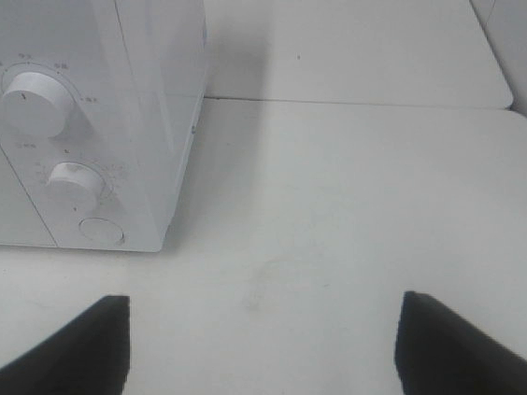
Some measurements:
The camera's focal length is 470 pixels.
(1) The gripper should point straight at the round button @ (38,105). How far must it move in each in-plane direction in mm?
Solution: 127 left; 30 up
(2) How far does the camera sit from the round button @ (38,105) in mm?
Solution: 271
